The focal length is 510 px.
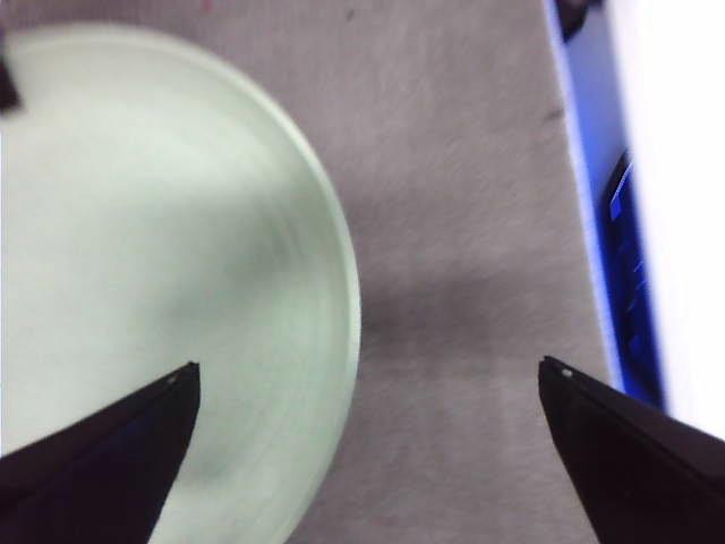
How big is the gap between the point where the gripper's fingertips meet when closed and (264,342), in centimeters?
9.1

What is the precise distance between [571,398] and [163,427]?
0.290 feet

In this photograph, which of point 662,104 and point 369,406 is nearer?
point 662,104

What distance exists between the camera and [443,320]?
32.6 centimetres

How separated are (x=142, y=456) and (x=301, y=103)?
0.313m

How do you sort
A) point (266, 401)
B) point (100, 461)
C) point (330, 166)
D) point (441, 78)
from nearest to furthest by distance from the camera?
point (100, 461), point (266, 401), point (441, 78), point (330, 166)

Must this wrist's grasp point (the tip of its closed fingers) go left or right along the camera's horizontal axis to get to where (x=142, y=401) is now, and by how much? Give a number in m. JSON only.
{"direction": "left", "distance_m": 0.046}

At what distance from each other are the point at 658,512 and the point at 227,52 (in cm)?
41.0

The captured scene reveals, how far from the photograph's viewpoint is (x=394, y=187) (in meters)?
0.342

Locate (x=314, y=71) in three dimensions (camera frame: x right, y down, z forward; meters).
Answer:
(-0.041, -0.144, 0.369)

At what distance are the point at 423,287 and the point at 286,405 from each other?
0.153 m

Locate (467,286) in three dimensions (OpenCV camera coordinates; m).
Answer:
(0.060, 0.008, 0.321)

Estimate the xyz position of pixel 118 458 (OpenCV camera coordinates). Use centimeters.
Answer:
(-4.6, 3.4, 9.5)

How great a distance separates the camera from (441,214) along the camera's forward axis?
32.8cm

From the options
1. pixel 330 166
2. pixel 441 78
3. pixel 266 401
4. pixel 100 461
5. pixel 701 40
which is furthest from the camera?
pixel 330 166

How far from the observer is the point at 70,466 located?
0.082 m

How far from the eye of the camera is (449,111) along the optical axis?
1.077 ft

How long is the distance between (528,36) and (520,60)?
0.015 meters

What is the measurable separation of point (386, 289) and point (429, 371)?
0.197ft

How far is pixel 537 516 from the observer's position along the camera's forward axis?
0.300 meters

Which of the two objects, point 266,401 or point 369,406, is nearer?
point 266,401

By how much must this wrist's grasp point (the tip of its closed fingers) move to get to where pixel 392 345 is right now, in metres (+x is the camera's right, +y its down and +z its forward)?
(0.014, 0.021, 0.206)

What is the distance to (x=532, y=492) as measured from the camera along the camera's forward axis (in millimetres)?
301

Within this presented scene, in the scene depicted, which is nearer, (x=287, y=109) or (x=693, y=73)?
(x=693, y=73)

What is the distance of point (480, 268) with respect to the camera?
0.317 m

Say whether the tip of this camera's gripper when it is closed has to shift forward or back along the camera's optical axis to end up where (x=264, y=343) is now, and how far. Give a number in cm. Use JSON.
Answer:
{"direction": "forward", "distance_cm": 7.9}

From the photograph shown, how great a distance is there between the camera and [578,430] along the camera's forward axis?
0.368 feet
